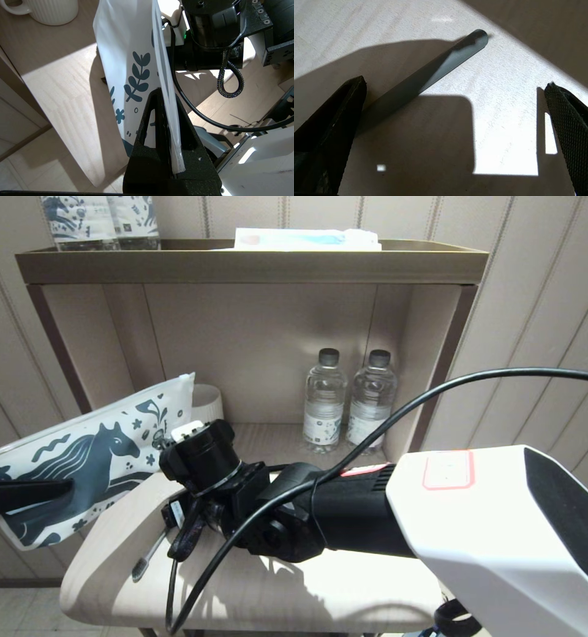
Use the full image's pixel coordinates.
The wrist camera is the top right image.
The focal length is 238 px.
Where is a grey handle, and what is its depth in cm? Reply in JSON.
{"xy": [427, 70], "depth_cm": 13.5}
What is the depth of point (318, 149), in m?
0.075
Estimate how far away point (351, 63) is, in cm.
13.6
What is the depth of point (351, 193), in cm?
12.6
